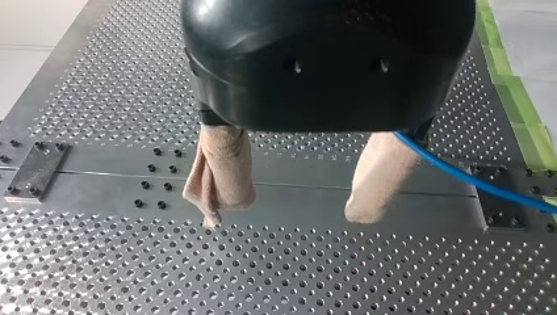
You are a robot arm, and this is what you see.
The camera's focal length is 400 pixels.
Please report the distance between the lens and the small metal bracket @ (28,188). Tell me briefly.
Answer: Estimated at 53.2cm.
